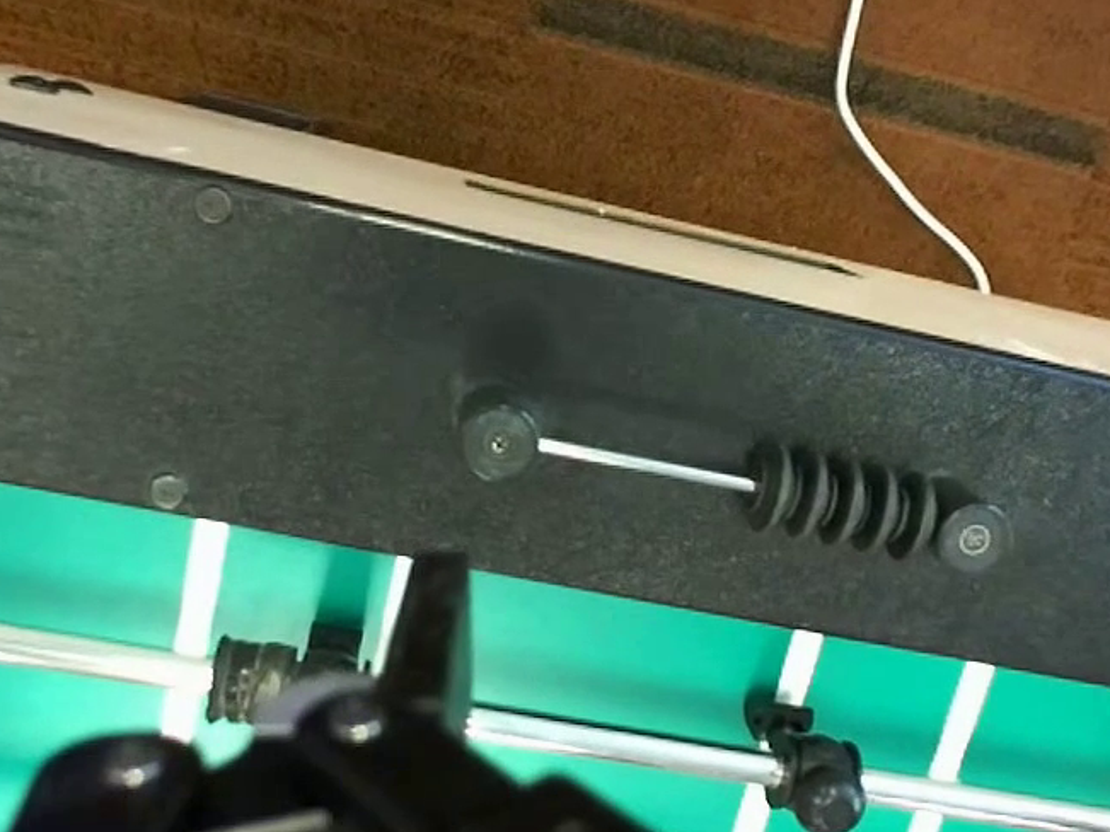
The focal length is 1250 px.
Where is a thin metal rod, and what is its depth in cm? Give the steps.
Position in the image: (565, 450)
Edges: (539, 445), (755, 487)
Span in the image = √((755 − 539)² + (487 − 445)²) = 220 px
Real span ≈ 7.4 cm
Depth = focal length × real span / span in the image = 1250 × 7.4 / 220 = 42.0 cm
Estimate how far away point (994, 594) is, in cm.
46.9
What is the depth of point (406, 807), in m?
0.101
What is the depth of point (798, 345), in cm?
43.2
